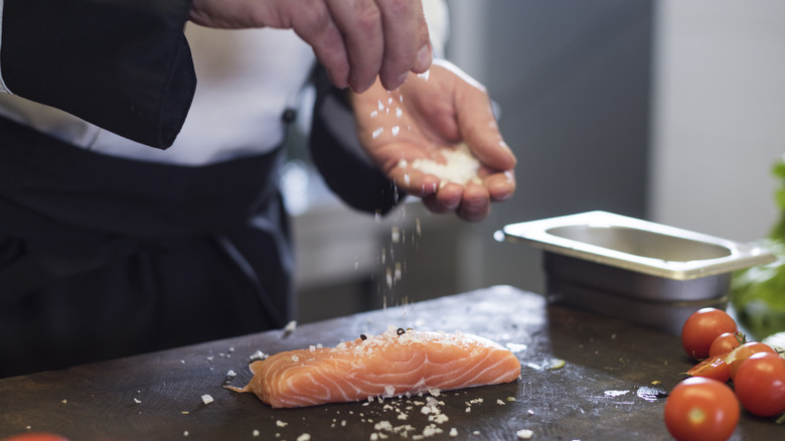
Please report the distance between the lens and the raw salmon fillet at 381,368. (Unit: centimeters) 63.4 centimeters.
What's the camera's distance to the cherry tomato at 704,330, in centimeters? 66.6 centimeters.
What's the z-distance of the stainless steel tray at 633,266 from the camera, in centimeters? 70.4 centimeters.
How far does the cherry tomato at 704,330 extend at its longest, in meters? 0.030 meters.
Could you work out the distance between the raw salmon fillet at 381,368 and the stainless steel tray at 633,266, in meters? 0.167 meters.
